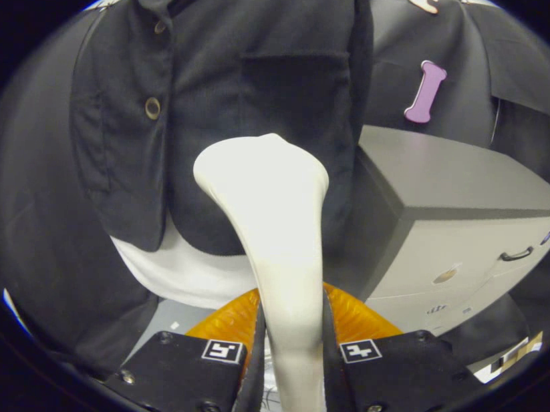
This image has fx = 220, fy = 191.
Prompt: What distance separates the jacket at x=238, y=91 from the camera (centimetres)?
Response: I'd say 16.8 centimetres.

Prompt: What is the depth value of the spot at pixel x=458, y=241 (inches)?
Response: Its depth is about 6.6 inches.

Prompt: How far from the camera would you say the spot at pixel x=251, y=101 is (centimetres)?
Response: 17.3 centimetres, roughly.

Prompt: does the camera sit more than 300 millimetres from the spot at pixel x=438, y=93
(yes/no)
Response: yes

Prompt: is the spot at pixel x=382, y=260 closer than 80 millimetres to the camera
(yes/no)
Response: no

